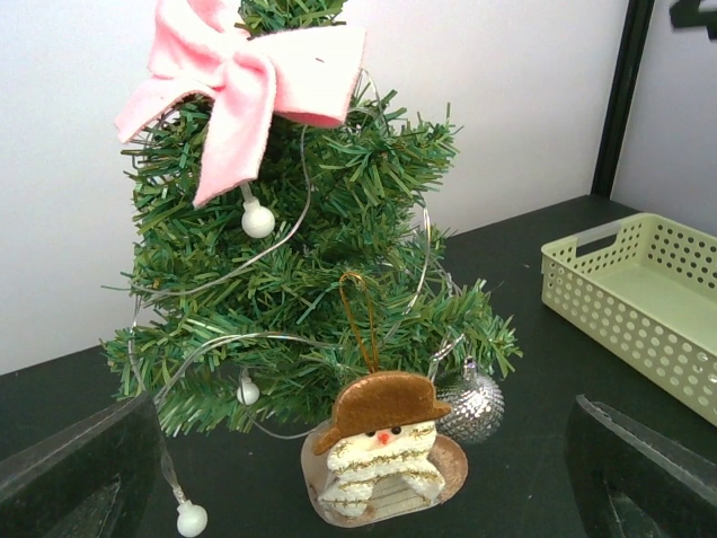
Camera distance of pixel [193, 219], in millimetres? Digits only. 216
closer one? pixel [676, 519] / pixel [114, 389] pixel [676, 519]
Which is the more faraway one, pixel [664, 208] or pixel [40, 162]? pixel [664, 208]
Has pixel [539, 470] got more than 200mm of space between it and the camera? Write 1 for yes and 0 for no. 1
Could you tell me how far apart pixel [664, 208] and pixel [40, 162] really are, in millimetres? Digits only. 1018
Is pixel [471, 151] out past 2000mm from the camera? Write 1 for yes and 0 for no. 0
